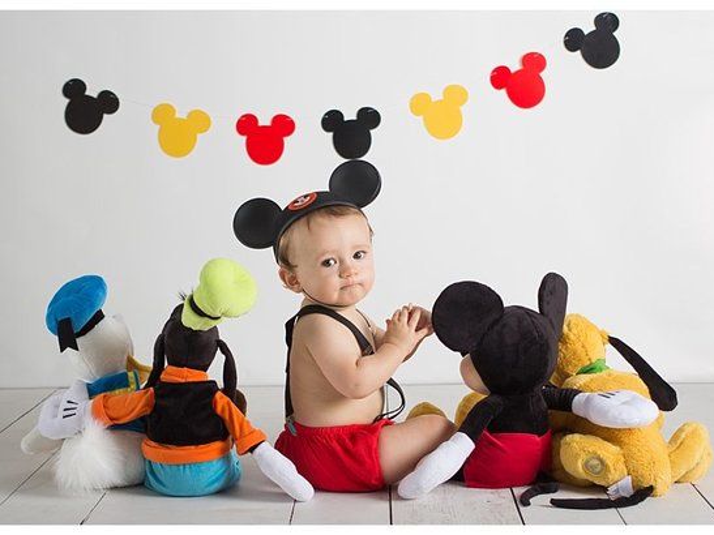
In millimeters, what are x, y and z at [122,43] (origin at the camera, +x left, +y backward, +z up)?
(642, -2991, 612)

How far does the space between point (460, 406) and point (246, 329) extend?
1.14 m

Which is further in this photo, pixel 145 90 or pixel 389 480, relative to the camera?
pixel 145 90

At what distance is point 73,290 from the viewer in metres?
2.02

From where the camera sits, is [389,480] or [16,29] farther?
[16,29]

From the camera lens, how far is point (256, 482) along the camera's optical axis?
1.98m

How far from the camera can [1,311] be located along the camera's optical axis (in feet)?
10.2

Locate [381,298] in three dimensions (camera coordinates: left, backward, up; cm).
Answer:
(-7, -305, -9)

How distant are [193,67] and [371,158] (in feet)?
1.79

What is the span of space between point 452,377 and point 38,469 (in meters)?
1.31

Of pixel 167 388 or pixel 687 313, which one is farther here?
pixel 687 313

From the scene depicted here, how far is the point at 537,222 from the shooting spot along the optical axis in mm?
3032

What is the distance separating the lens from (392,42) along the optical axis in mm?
2973

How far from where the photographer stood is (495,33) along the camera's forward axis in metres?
2.98

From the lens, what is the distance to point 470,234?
304 centimetres

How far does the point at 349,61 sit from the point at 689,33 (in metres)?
0.94

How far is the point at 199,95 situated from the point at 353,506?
1519 millimetres

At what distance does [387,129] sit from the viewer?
9.79ft

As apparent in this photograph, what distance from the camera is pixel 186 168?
3009mm

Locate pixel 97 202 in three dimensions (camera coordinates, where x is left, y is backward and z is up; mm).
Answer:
(723, -3043, 180)

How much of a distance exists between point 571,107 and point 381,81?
1.72 feet
